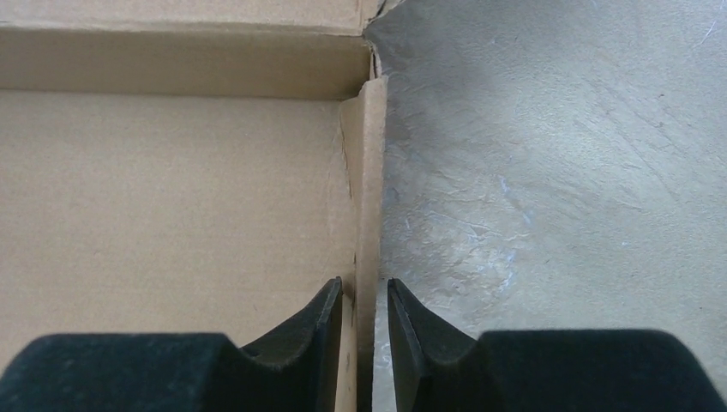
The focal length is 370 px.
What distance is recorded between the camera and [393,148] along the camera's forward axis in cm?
14.9

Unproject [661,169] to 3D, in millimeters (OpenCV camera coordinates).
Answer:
(121, -17, 153)

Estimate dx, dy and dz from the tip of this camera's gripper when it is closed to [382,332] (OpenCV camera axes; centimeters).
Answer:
(0.7, 2.8, 1.9)

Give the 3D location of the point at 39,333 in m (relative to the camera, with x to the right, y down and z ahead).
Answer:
(-0.143, 0.053, 0.159)

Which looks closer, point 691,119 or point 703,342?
point 691,119

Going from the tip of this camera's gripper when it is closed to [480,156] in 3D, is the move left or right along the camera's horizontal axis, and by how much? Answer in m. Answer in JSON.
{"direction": "right", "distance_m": 0.046}

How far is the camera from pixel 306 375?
0.06m

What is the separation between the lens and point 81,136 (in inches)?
5.66

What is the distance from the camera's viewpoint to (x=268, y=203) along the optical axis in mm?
150

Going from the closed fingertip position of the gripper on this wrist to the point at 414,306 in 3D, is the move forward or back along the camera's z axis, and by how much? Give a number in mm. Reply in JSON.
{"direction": "back", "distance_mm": 41}

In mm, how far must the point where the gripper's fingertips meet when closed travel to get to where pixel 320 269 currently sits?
21

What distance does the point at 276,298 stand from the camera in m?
0.16

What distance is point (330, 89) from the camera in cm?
13.8

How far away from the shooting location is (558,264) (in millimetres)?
161

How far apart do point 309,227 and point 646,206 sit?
5.62 inches

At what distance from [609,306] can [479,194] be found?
0.08m

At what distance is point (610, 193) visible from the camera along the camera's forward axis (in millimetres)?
155

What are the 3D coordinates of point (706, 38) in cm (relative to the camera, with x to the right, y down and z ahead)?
(13.0, -6.7, 14.2)

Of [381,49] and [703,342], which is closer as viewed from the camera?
[381,49]

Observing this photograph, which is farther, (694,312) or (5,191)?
(694,312)

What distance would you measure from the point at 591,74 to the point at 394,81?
0.08 metres

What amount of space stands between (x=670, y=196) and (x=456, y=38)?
0.370 ft

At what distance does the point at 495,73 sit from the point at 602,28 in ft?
0.14

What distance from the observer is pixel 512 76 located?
0.14 meters

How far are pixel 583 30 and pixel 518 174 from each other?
0.194 feet
